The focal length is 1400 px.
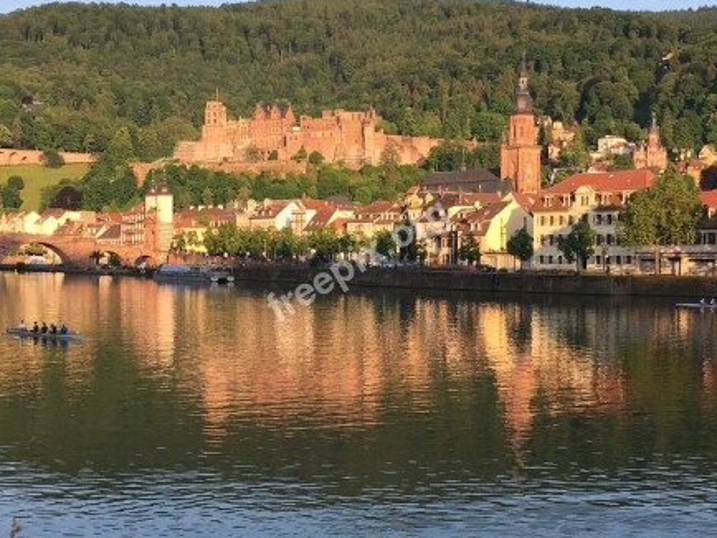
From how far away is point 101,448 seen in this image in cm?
3076

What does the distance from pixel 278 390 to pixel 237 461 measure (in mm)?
12873

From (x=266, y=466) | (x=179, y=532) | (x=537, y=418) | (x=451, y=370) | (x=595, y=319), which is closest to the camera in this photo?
(x=179, y=532)

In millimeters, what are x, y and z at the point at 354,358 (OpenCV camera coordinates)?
(-150, 3341, 51715)

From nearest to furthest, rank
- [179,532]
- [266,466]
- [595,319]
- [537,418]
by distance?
1. [179,532]
2. [266,466]
3. [537,418]
4. [595,319]

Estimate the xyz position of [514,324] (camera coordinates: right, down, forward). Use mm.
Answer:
(7790, 2767, 69509)

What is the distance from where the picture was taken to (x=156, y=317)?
255 feet

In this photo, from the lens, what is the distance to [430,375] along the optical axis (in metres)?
45.5

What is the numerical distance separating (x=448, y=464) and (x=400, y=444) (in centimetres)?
268

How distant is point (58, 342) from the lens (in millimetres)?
59134

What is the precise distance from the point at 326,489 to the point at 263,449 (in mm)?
4935

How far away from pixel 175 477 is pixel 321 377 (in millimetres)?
18643

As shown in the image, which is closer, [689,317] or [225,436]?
[225,436]

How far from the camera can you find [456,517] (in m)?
23.4

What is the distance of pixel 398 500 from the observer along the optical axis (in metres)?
24.7

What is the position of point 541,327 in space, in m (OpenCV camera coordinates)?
(8.77, 2.82, 66.85)

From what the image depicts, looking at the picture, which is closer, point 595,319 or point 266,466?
point 266,466

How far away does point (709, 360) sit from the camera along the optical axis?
49836 mm

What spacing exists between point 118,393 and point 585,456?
1680cm

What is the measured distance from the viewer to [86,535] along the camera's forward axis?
21.6m

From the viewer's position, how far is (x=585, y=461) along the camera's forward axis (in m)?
29.1

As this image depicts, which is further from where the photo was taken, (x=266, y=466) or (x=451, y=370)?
(x=451, y=370)

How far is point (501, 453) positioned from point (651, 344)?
28.2 metres
